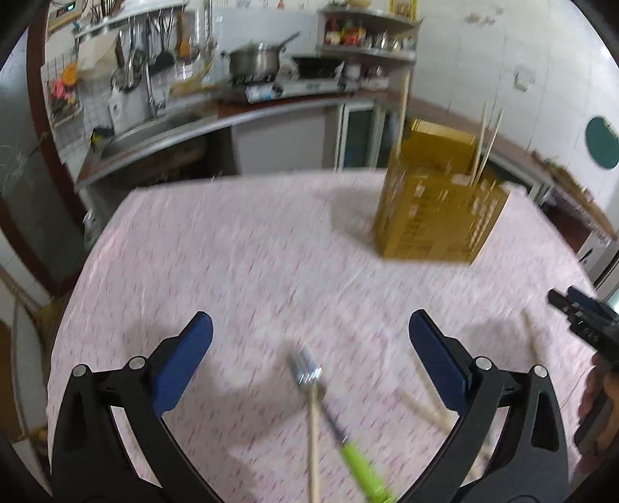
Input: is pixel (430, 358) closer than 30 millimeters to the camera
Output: no
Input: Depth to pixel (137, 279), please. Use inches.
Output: I'd estimate 10.1 inches.
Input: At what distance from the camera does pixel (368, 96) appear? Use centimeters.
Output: 117.6 centimeters, roughly.
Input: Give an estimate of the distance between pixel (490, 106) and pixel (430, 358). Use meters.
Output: Best guess: 1.840 meters.
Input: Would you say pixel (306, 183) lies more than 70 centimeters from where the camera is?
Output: no
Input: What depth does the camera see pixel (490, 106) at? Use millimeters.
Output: 1059 millimeters, roughly.
